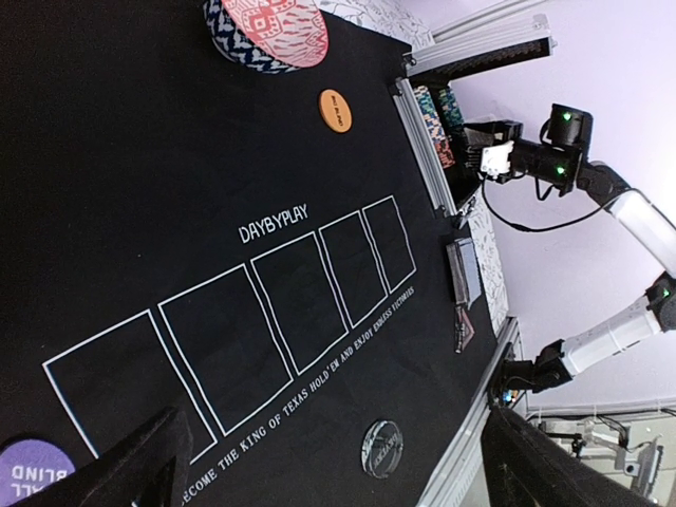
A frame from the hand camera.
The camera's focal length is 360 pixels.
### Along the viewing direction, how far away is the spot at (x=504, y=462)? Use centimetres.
7.7 centimetres

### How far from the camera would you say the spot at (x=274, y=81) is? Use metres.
0.294 metres

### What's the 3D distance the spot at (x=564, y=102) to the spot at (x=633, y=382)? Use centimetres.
70.6 centimetres

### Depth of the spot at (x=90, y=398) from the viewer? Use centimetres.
14.6 centimetres

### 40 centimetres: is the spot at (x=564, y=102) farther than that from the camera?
yes

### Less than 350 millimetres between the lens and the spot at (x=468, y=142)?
no

